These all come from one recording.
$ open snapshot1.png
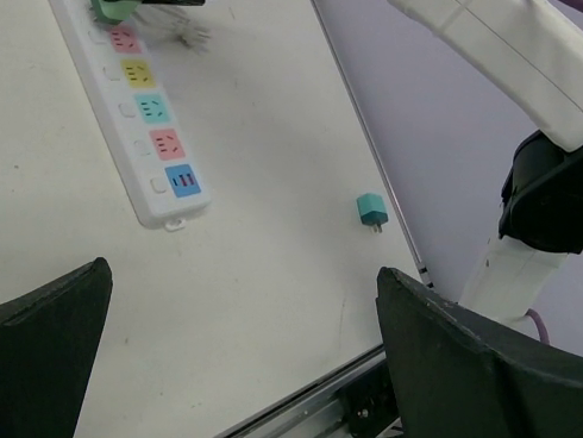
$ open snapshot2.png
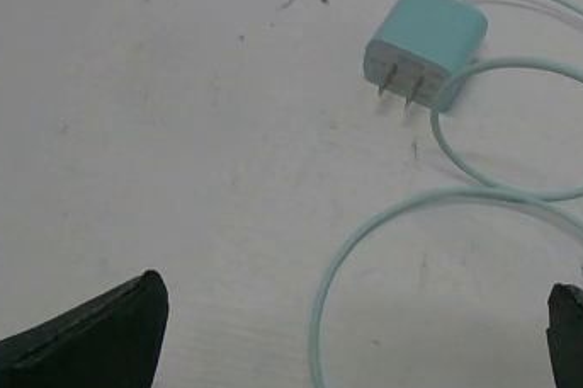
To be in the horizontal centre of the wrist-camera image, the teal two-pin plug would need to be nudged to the left.
